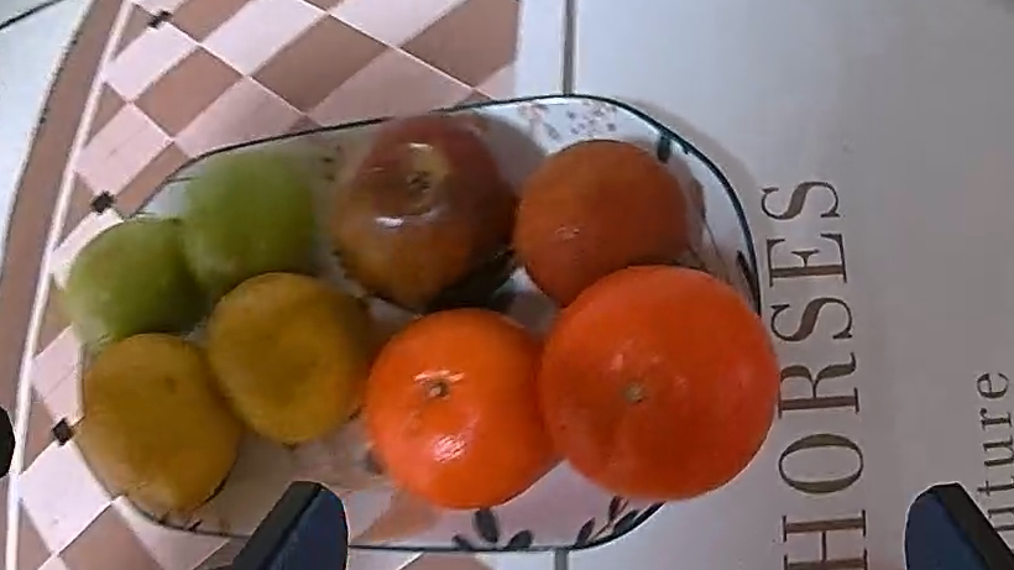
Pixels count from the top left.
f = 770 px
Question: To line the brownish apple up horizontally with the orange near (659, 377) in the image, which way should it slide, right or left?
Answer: Right

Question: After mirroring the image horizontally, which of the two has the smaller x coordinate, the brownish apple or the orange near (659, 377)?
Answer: The orange

